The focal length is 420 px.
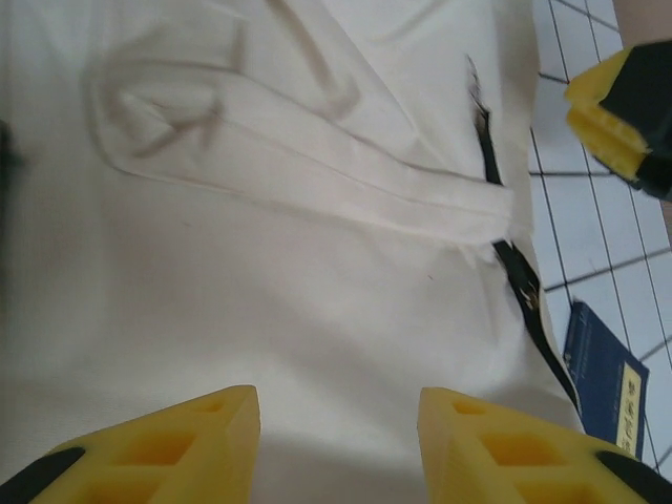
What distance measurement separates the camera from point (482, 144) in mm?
258

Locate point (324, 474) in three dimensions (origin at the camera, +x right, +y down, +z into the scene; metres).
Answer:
(-0.004, 0.100, 0.187)

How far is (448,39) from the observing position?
24.3cm

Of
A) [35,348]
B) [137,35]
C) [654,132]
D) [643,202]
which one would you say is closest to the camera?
[35,348]

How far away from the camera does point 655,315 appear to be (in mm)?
471

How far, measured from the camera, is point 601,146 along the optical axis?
0.281 metres

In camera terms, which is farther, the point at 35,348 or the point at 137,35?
the point at 137,35

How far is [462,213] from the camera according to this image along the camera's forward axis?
0.788 feet

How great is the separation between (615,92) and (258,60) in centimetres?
19.9

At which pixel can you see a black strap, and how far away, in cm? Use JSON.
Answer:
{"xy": [520, 277], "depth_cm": 27.7}

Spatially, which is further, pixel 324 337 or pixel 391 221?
pixel 391 221

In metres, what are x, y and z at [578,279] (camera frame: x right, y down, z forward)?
(0.224, 0.023, 0.378)

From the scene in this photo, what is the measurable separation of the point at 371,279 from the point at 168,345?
0.341 feet

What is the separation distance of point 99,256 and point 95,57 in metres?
0.072

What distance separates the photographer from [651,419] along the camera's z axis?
421mm

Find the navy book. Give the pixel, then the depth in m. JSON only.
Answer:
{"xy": [604, 379], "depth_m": 0.359}

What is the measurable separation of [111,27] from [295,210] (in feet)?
0.322

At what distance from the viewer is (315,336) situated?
18.9 cm

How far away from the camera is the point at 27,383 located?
12.8cm
